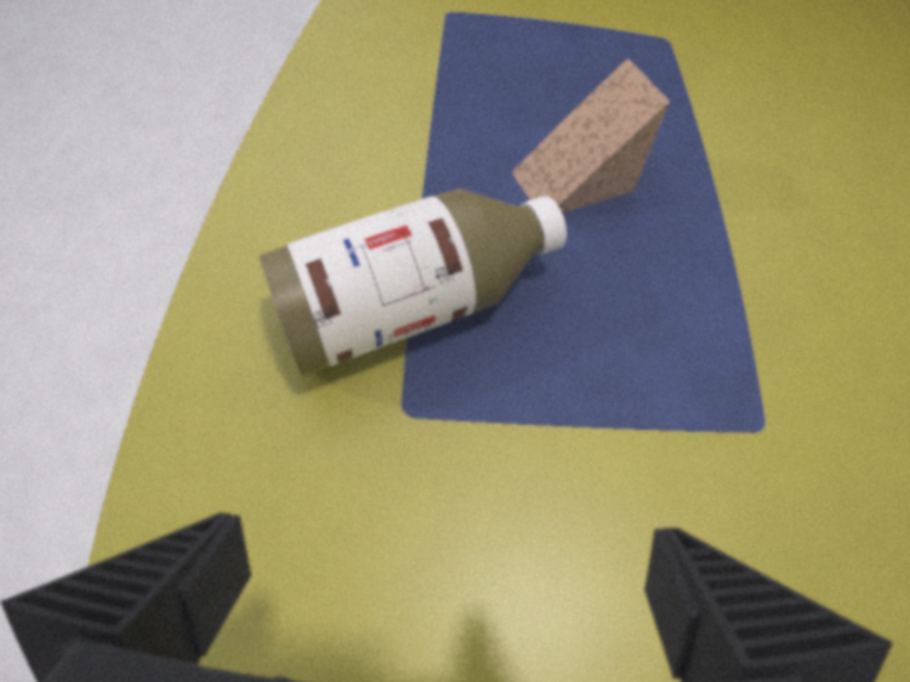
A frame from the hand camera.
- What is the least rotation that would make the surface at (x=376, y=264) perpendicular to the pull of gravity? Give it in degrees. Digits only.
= 20
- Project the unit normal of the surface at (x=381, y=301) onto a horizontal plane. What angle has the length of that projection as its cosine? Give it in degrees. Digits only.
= 38
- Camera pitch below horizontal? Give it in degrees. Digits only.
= 62
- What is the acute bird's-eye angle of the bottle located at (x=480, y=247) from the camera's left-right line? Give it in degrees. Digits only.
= 24
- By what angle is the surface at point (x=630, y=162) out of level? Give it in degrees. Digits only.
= 90
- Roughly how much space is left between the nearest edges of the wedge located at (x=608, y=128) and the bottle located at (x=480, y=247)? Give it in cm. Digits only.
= 3
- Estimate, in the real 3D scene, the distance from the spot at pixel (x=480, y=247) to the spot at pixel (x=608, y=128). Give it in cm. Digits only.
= 13
